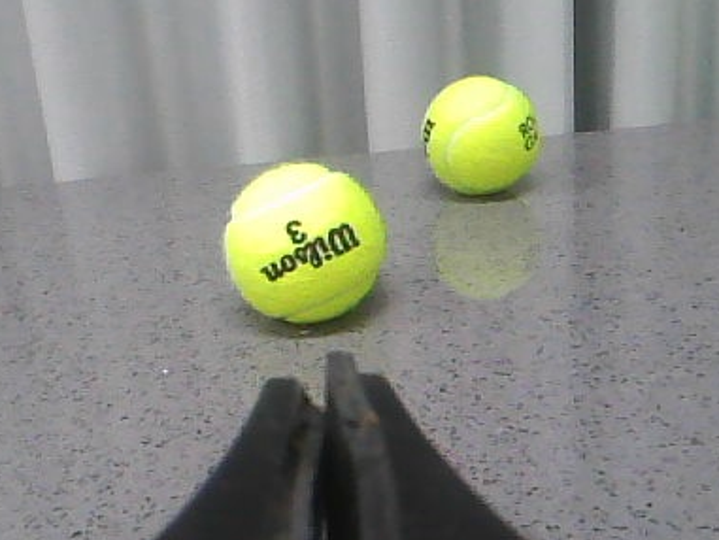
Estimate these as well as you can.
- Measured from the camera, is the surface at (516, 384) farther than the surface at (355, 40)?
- no
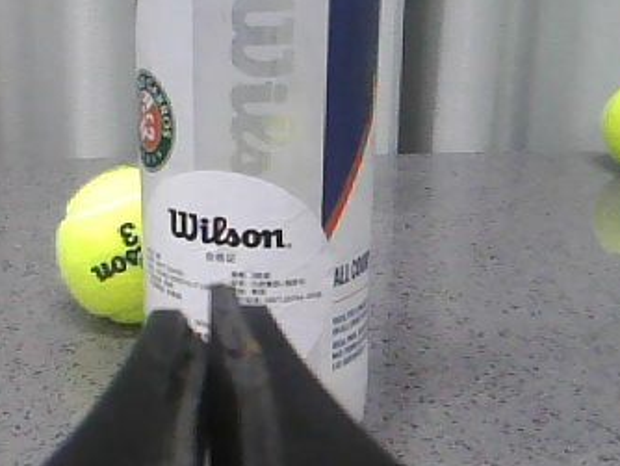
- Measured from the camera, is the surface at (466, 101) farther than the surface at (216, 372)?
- yes
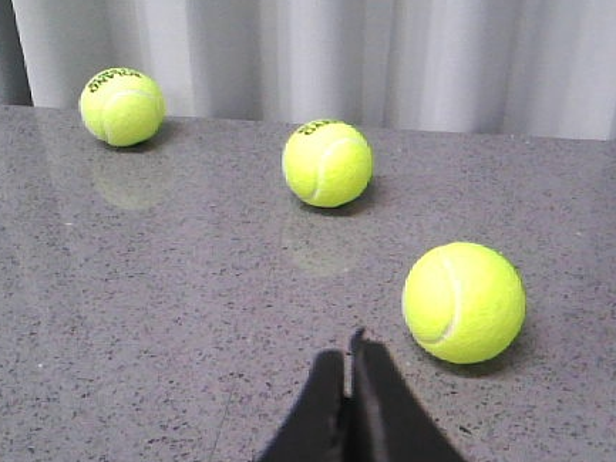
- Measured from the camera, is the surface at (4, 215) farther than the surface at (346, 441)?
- yes
